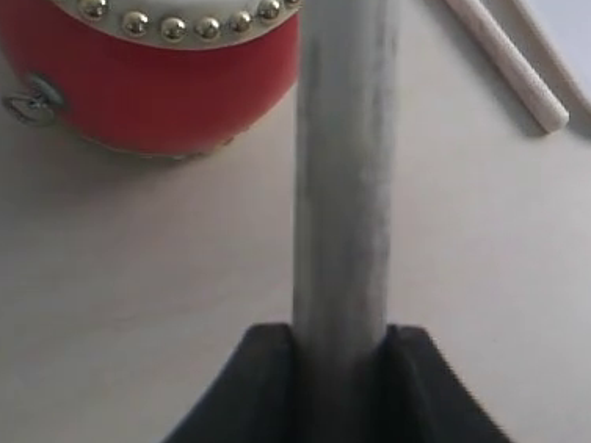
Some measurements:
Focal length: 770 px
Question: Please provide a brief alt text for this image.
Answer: A gripper holds a stick upright near a red drum with metal studs.

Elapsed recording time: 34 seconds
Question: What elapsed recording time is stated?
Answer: 34 seconds

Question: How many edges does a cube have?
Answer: Twelve edges

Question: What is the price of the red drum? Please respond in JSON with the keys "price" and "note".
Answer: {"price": null, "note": "The price cannot be determined from the photo."}

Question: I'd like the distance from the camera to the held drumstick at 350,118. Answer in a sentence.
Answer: It's 3.9 inches away.

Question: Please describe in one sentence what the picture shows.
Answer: The picture shows a pale stick held between dark gripper fingers above a light surface, with a red, metal-studded drum at the upper left and another stick at the upper right.

